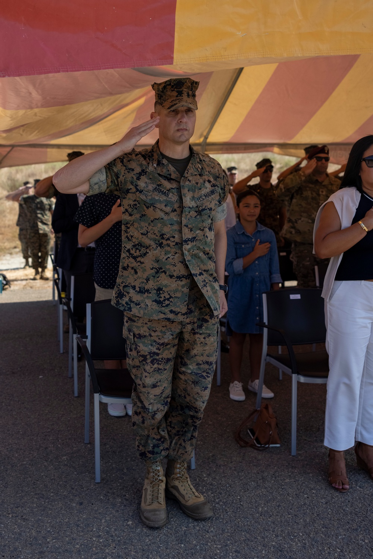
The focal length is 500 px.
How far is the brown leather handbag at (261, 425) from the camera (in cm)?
319.1
